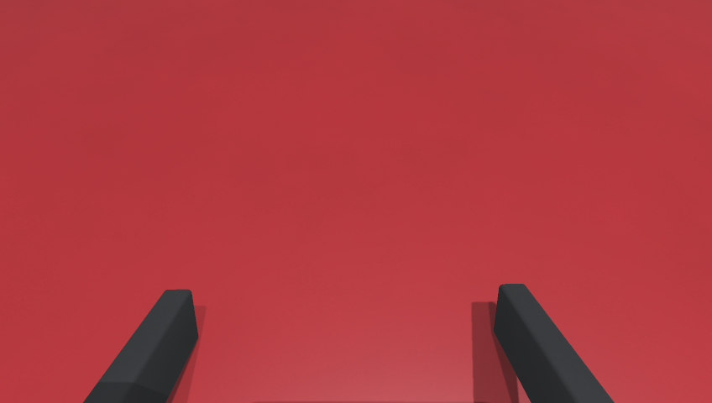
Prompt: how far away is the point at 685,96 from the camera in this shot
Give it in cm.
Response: 20.0 cm

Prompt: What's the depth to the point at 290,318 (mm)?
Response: 129 mm

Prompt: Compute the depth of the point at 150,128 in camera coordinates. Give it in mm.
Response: 179 mm

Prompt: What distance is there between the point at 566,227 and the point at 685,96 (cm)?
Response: 11.0 cm

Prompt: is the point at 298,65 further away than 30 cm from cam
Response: no

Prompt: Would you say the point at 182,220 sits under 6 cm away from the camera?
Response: no

